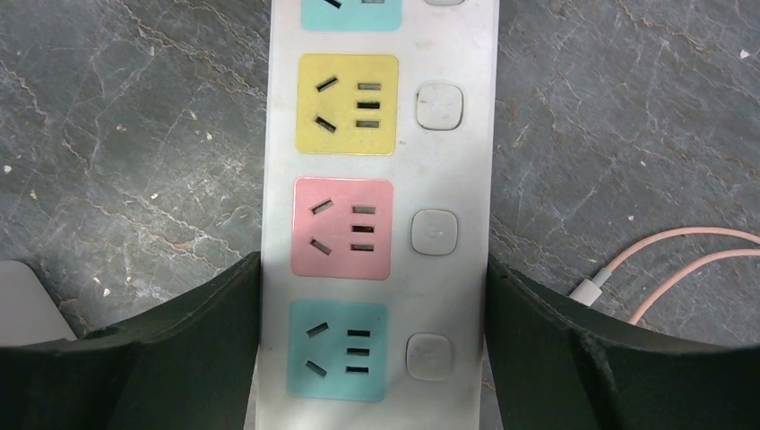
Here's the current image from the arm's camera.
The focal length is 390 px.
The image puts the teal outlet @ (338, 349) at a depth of 13.0cm.
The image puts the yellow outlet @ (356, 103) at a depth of 12.7cm.
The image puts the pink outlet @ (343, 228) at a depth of 12.9cm.
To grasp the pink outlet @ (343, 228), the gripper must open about 3.2cm.
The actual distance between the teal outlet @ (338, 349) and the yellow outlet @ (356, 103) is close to 8.2cm.
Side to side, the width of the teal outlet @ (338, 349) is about 3.3cm.
